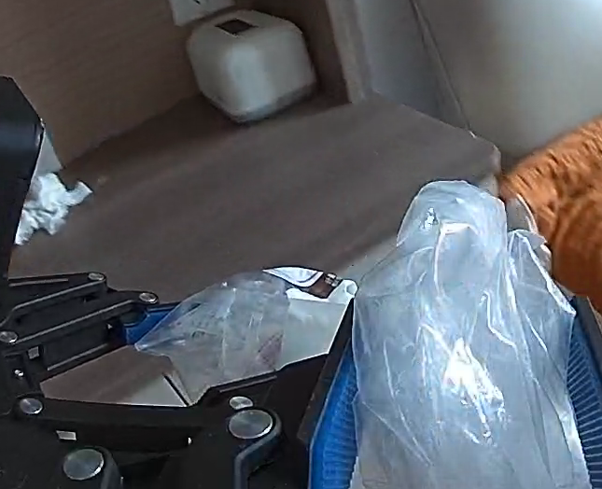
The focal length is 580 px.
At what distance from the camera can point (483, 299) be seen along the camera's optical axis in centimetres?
10.6

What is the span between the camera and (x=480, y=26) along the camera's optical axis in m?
0.700

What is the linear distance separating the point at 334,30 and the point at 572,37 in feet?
1.303

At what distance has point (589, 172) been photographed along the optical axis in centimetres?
75.4

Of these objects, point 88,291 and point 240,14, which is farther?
point 240,14

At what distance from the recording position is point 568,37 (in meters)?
0.718

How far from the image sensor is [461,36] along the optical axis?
718 millimetres

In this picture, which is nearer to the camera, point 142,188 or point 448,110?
point 142,188

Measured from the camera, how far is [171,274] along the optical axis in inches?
18.04

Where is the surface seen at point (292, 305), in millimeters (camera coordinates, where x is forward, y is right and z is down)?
(207, -3, 22)

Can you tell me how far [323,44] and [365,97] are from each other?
7.5 cm

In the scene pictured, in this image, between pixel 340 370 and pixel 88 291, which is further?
pixel 88 291

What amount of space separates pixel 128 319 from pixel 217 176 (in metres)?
0.368

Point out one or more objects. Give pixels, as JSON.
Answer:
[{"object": "clear plastic bag", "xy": [471, 385]}]

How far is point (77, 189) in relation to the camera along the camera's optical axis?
2.071 feet

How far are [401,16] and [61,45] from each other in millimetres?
476

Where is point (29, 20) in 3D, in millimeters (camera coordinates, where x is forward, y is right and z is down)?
(620, -356, -254)

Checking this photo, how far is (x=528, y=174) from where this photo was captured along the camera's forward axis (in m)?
0.728
